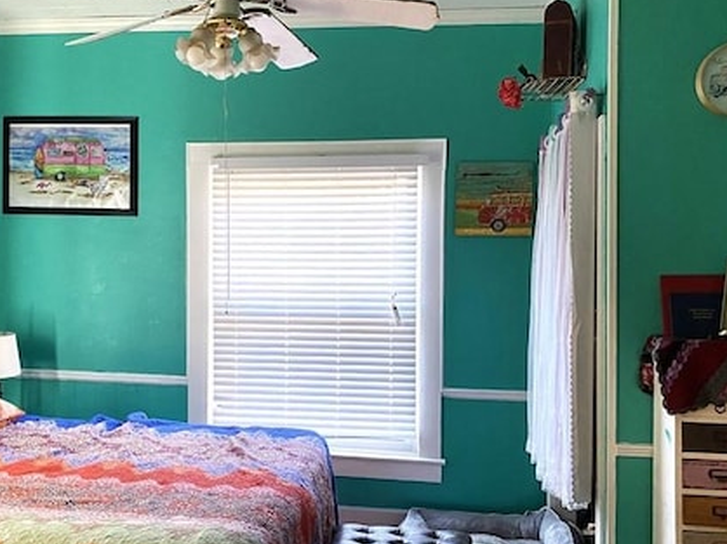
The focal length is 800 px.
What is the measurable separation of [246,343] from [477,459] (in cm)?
137

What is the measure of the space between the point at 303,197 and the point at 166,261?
83 cm

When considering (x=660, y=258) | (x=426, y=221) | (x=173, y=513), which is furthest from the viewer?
(x=426, y=221)

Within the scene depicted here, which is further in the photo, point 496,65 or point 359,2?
point 496,65

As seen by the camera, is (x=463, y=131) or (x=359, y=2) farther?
(x=463, y=131)

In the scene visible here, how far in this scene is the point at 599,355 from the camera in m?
3.05

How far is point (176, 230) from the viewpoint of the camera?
14.0ft

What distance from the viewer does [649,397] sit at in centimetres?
288

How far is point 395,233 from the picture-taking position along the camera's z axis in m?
4.21

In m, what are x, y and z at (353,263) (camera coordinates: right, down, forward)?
(-0.05, -0.04, 4.24)

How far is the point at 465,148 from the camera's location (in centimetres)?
418

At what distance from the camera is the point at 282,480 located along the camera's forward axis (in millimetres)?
2867

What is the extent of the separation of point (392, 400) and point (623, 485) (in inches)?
60.4

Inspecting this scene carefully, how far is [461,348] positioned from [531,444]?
623mm

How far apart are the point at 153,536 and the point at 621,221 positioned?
1.88 metres

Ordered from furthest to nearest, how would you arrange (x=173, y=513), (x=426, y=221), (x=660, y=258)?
(x=426, y=221) > (x=660, y=258) > (x=173, y=513)

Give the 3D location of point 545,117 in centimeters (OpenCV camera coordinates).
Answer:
(90, -77, 415)

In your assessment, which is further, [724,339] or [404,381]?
[404,381]

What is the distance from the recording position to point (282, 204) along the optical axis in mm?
4250

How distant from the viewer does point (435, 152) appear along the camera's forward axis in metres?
4.19

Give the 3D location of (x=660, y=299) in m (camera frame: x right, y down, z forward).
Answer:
(1.02, 0.10, 2.87)

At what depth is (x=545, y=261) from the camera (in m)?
3.57

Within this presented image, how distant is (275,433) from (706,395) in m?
1.85
